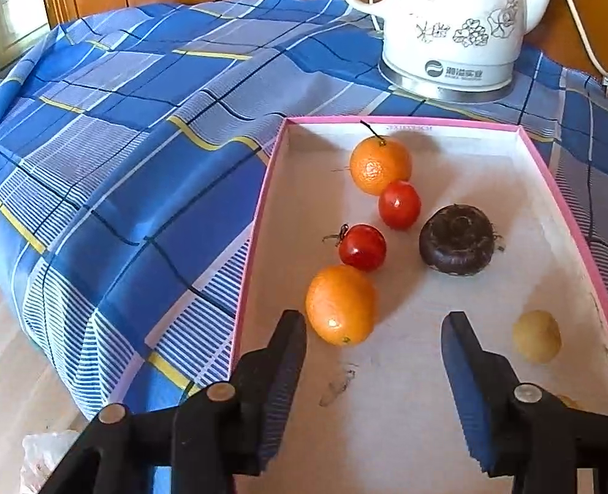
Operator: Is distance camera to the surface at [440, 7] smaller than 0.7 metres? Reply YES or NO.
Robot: YES.
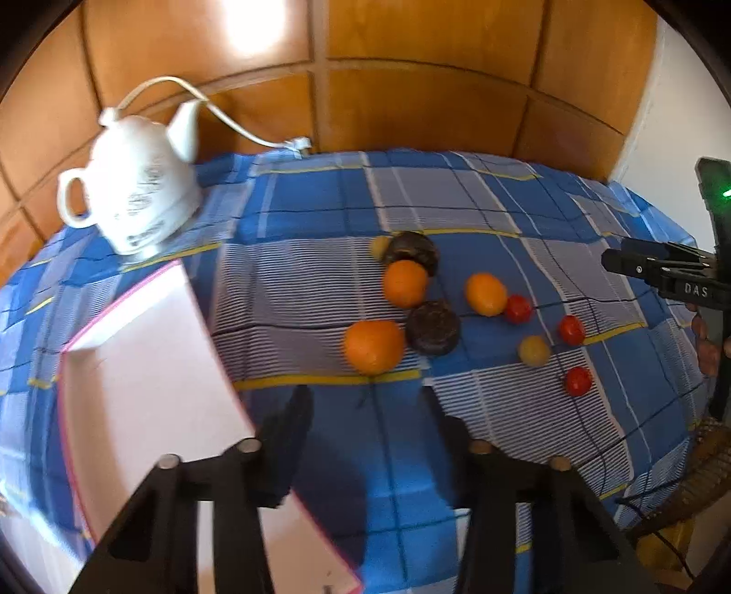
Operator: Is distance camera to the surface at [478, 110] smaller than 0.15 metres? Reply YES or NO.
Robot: NO.
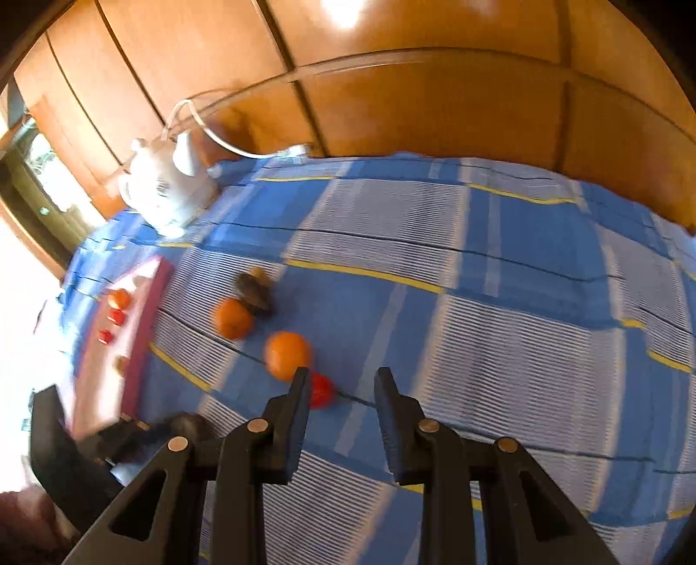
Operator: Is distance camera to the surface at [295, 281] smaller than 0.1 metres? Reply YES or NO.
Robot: NO.
